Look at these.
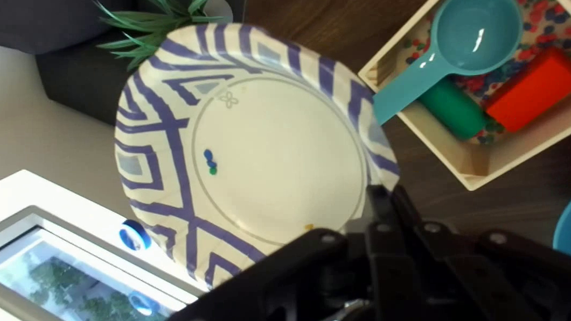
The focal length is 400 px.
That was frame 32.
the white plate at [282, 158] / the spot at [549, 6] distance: 22.8 cm.
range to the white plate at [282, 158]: 22.0 cm.
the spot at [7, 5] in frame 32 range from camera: 101.8 cm.
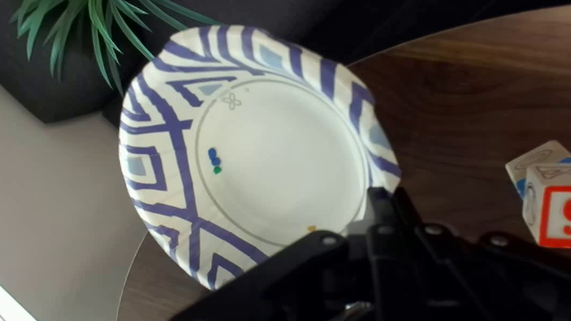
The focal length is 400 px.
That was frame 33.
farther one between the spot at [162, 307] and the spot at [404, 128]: The spot at [162, 307].
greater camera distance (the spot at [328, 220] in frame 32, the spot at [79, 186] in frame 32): The spot at [79, 186] in frame 32.
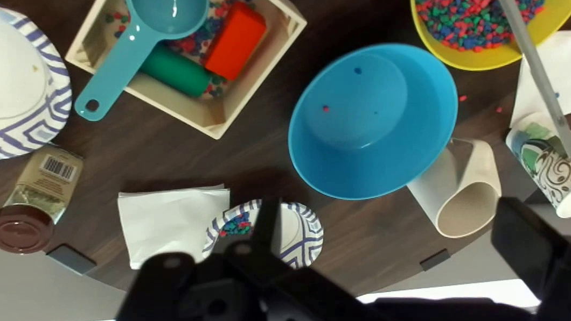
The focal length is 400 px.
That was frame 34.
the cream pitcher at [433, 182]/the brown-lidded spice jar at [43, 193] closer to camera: The brown-lidded spice jar.
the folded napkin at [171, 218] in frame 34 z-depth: 47.2 cm.
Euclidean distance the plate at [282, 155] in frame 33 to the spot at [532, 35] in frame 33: 14.4 cm.
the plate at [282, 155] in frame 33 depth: 22.1 cm.
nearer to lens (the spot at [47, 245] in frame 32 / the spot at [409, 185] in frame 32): The spot at [409, 185] in frame 32.
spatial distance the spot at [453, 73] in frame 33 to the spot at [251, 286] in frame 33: 17.3 cm.
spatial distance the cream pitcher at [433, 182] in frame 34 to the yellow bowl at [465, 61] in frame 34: 14.6 cm.
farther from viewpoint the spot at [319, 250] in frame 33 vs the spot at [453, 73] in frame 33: The spot at [453, 73] in frame 33.
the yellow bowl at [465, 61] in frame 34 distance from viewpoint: 36.9 cm.
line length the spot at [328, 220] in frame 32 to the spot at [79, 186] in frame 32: 112.2 cm.
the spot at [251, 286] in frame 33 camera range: 9.8 cm.
